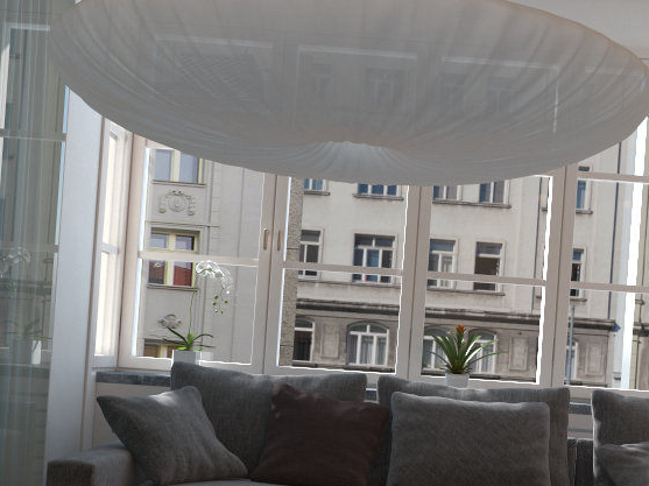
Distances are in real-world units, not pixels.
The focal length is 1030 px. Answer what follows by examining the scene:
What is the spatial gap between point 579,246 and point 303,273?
54.1ft

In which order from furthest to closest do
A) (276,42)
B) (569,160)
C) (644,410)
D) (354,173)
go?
(644,410) > (354,173) > (569,160) > (276,42)

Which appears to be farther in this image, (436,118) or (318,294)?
(318,294)

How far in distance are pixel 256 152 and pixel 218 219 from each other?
60.8 m

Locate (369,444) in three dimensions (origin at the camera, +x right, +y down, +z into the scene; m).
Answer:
(0.18, 0.80, 4.04)

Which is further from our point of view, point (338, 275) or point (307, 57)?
point (338, 275)

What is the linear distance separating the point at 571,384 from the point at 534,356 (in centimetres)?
264

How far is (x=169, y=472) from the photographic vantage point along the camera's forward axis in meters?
3.74

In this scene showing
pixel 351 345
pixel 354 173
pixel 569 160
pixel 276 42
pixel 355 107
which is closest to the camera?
pixel 276 42

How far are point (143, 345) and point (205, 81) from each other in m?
62.1

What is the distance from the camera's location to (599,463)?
13.4ft

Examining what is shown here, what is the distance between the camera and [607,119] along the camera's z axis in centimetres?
231

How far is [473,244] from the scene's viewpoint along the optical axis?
5944 cm

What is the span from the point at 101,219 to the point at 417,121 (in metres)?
2.66

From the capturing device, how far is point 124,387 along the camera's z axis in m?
4.62

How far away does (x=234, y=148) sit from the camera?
102 inches

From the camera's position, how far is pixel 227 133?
95.6 inches

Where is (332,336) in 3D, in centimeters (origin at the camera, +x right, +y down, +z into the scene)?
(48, 555, 6137)

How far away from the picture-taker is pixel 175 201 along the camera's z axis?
63.8 m

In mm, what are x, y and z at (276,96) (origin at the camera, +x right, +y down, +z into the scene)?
(-95, -298, 2175)

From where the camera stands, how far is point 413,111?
2164mm

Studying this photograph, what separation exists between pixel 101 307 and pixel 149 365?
28061 millimetres

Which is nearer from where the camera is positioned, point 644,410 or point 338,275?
point 644,410
